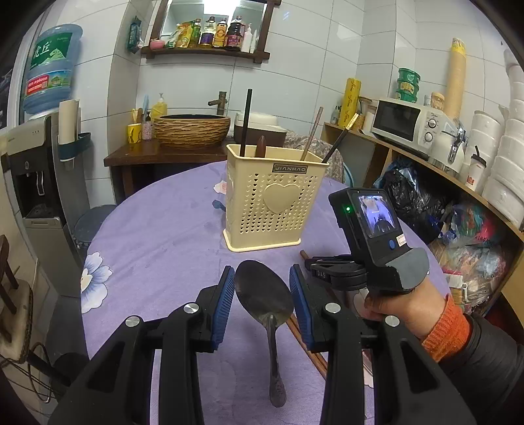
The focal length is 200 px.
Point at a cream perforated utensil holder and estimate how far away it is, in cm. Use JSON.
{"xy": [271, 192], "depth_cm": 27.6}
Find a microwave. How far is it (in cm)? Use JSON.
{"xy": [412, 126], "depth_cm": 71.8}
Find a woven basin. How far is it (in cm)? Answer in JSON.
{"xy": [192, 131], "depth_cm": 74.8}
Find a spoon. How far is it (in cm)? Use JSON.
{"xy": [257, 301], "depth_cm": 14.4}
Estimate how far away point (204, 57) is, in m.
0.872
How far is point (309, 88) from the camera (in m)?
1.143
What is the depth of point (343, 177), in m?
1.038
